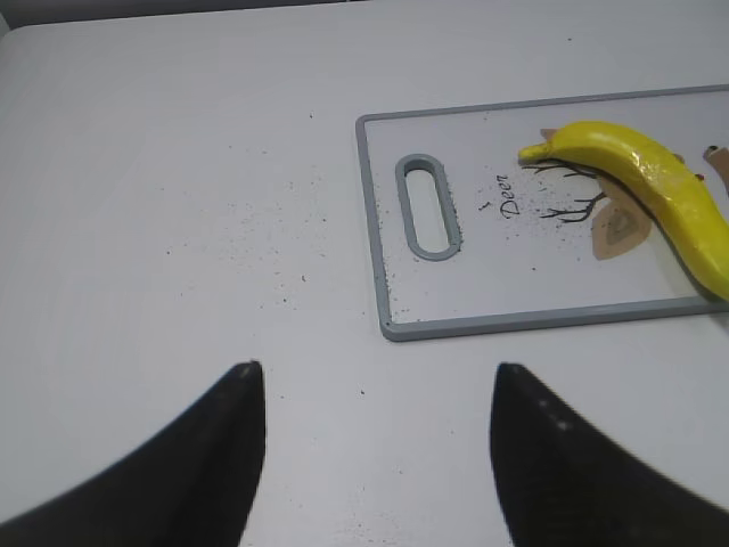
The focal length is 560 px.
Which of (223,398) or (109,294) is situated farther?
(109,294)

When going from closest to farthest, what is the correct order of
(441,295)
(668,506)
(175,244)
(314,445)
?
(668,506), (314,445), (441,295), (175,244)

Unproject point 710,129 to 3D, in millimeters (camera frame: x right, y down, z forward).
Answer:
(287, -108, 474)

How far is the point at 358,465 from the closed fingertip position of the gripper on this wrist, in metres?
0.219

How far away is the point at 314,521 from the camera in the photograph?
0.304m

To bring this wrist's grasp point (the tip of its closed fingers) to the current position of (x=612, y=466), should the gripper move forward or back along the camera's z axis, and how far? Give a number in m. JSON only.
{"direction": "back", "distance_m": 0.040}

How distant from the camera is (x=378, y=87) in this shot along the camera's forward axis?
528 mm

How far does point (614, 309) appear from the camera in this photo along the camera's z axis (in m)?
0.372

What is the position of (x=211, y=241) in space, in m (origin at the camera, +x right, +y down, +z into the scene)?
(-0.118, -0.012, 0.422)

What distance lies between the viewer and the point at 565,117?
0.488m

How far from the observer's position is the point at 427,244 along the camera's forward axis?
0.411 meters

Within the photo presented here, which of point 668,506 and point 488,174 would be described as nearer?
point 668,506

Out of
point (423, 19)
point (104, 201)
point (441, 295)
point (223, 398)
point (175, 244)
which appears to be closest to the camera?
point (223, 398)

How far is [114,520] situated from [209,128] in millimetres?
469

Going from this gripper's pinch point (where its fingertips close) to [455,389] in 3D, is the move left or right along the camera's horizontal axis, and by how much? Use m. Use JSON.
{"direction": "right", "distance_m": 0.052}

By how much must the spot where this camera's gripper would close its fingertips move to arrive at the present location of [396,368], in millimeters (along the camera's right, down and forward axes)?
(16, 38, 236)

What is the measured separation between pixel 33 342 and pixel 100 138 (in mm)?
200

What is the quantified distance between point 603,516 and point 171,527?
6.5 cm

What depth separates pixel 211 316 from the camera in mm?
382

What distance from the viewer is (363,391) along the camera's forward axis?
0.347 metres

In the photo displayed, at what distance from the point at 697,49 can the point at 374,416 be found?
1.591 ft

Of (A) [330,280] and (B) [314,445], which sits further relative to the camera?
(A) [330,280]

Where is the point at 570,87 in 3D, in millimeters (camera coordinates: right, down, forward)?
(187, -157, 521)

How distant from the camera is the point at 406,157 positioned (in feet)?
1.515

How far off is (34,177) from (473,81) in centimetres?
39.3

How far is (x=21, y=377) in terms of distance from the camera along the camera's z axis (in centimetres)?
35.8

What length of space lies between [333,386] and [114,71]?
40.1cm
